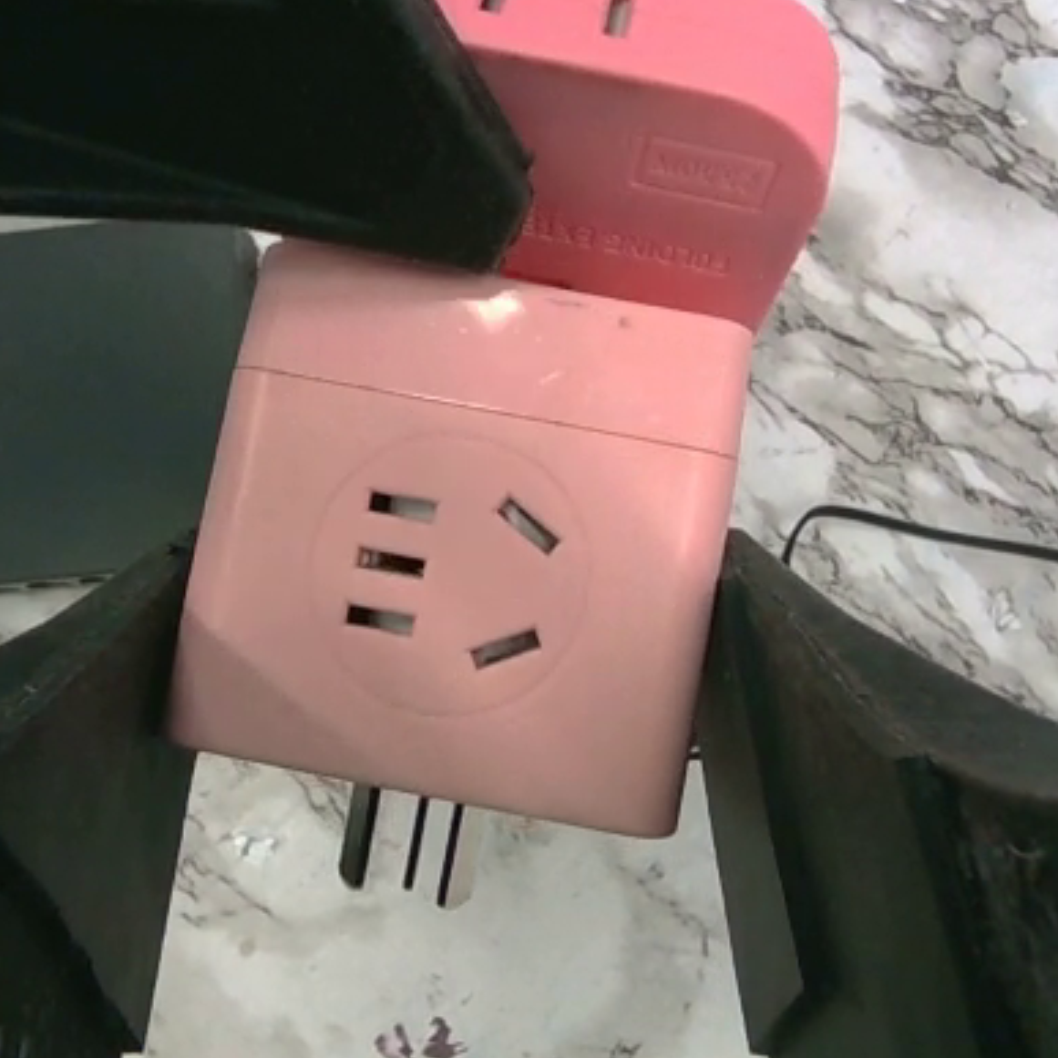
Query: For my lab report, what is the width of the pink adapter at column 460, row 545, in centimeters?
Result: 5.7
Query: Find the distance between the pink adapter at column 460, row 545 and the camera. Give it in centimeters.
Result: 11.7
